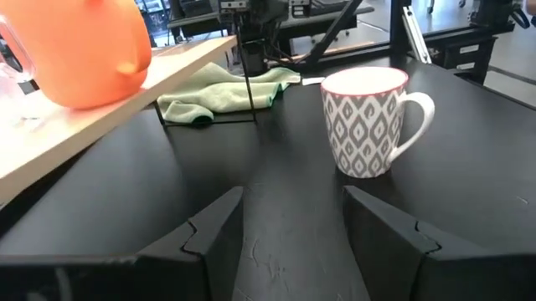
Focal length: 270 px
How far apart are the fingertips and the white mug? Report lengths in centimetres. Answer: 17.9 cm.
